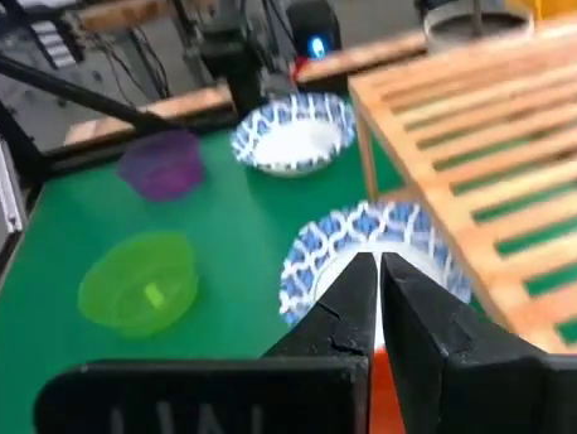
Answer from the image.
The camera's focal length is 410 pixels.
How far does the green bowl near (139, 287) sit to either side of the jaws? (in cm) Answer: Left: 25 centimeters.
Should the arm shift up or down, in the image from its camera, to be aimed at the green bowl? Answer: Down.
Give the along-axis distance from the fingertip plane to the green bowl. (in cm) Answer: 31 centimeters.
